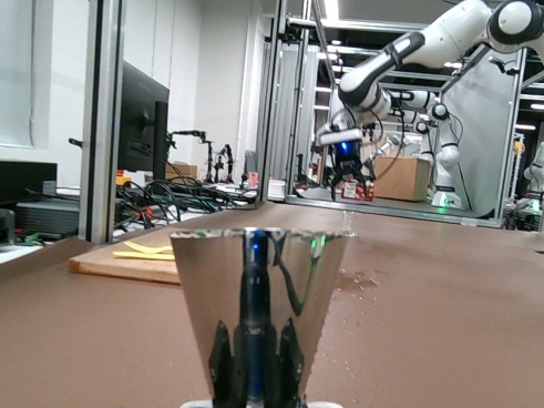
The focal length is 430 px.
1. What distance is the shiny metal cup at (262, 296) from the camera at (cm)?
~9.2cm
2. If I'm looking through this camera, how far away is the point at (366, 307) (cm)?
~50.2cm
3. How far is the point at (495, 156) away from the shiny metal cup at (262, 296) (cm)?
~268.5cm
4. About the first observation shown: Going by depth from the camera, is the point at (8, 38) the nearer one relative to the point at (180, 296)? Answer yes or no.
no
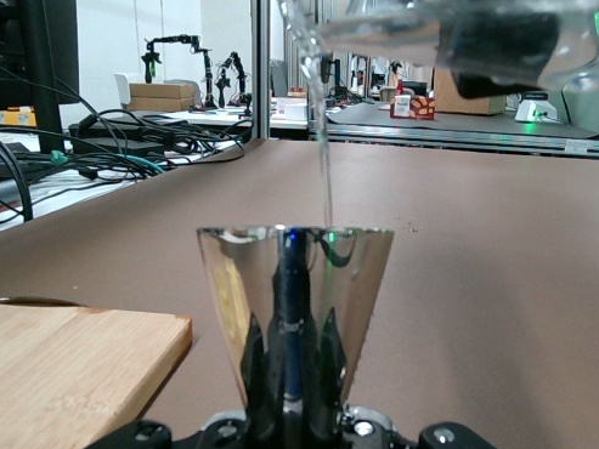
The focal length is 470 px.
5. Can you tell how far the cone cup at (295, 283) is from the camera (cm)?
~10.0cm
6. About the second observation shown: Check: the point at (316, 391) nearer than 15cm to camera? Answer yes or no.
yes
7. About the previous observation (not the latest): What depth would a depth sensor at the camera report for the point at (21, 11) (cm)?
~292.3cm
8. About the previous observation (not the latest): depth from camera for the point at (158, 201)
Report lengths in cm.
~121.8cm
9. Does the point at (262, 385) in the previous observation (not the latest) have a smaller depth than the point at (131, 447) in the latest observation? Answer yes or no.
yes
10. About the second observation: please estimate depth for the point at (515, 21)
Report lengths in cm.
~16.3cm
